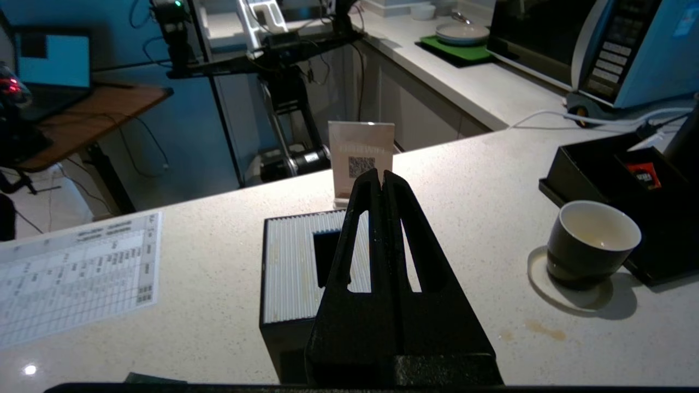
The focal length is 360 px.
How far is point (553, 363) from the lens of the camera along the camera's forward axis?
0.408 meters

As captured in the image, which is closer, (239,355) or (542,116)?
(239,355)

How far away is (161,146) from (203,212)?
1.362 meters

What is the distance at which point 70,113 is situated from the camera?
1.110 m

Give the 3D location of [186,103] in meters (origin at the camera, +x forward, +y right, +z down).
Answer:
(1.699, -0.789, -0.473)

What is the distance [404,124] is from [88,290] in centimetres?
119.3

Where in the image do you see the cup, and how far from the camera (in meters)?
(589, 246), 0.416 meters

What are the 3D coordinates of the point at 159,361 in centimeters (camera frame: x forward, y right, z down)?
(41.5, -22.5, 18.8)

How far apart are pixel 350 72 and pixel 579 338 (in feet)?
5.646

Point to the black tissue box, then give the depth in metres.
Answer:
(295, 267), 0.336 metres

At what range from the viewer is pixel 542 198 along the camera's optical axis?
24.71 inches

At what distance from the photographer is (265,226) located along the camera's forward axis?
380mm

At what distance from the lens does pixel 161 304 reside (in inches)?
18.96

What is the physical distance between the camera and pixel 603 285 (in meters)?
0.485

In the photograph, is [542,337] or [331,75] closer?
[542,337]

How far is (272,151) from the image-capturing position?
193.8cm

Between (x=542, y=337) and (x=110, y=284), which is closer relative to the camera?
(x=542, y=337)

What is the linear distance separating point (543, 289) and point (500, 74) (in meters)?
0.802

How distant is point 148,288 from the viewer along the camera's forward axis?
50.4 centimetres
